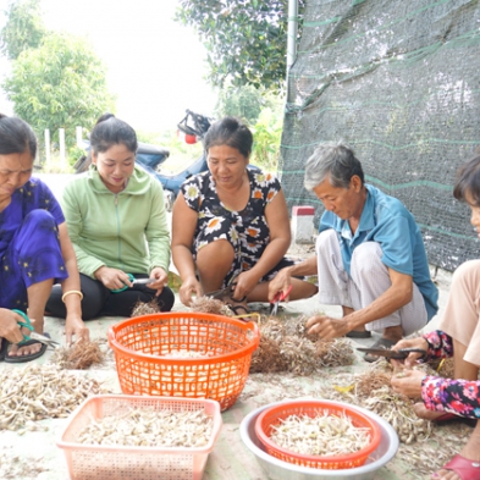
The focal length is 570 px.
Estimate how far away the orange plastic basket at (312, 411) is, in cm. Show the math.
Opposite edges: (254, 428), (380, 440)
Real size ≈ 40.4 cm
Size in the image = sqrt((380 - 254)^2 + (440 - 428)^2) = 127 px
Distance = focal length * real size / size in the image = 570 * 40.4 / 127 = 181.3 cm
